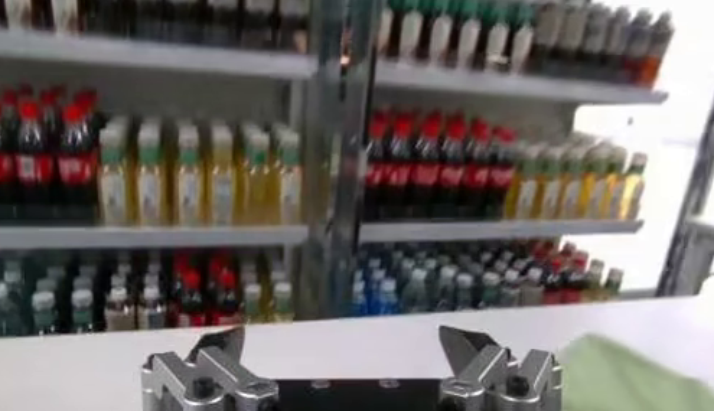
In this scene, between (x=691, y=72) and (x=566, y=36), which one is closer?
(x=566, y=36)

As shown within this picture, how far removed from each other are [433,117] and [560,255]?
21.35 inches

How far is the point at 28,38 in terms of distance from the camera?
0.796m

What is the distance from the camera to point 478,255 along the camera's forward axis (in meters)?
1.430

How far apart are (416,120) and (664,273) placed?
80.8 cm

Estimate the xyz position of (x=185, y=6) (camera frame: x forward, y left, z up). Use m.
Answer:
(0.910, 0.335, 0.387)

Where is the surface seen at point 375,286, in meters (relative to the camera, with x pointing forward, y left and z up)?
(1.202, -0.045, -0.204)

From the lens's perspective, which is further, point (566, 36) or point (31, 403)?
point (566, 36)

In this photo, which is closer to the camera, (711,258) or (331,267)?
(331,267)

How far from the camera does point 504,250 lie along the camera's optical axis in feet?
4.848

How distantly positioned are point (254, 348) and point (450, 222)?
79.7 cm

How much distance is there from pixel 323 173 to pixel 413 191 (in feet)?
0.859

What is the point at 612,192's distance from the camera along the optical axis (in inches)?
53.15

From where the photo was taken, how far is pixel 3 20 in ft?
2.665

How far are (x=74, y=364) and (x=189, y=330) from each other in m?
0.110

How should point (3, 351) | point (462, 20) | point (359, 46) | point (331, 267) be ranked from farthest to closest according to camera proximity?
point (462, 20)
point (331, 267)
point (359, 46)
point (3, 351)

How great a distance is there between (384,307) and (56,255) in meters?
0.800

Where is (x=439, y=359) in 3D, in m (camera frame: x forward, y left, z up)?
(0.490, -0.083, -0.158)

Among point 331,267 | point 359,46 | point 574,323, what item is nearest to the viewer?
point 574,323

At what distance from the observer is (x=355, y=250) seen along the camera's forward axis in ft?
3.219

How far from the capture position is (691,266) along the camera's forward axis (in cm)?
127.1

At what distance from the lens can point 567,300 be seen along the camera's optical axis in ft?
4.452

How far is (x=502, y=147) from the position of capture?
120.8cm
